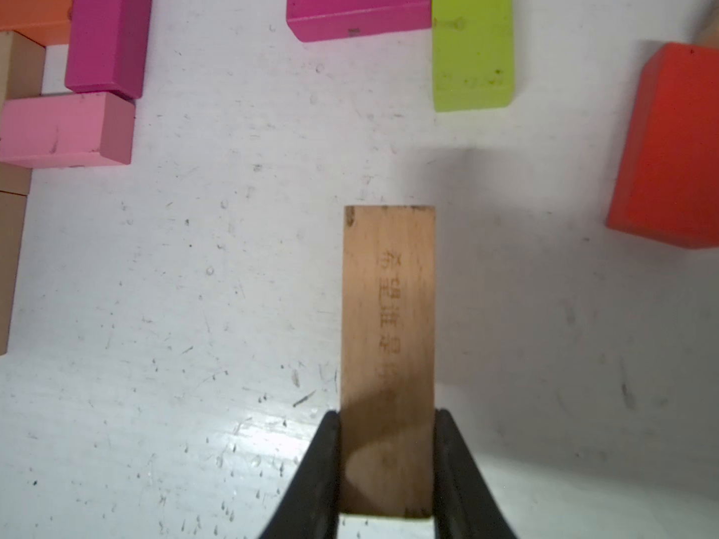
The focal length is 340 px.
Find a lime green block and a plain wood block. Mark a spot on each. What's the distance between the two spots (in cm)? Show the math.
Lime green block: pixel (474, 53), depth ≈ 12.5 cm
Plain wood block: pixel (387, 398), depth ≈ 8.6 cm
Difference in the image plane ≈ 10.7 cm
Depth difference = 12.5 - 8.6 = 3.9 cm
Straight-line distance = √(difference in the image plane² + depth difference²) = √(10.7² + 3.9²) = 11.4 cm
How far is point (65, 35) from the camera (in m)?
0.169
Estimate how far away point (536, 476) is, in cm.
12.2
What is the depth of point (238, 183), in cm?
15.3
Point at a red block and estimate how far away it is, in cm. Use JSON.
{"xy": [700, 84], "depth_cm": 11.2}
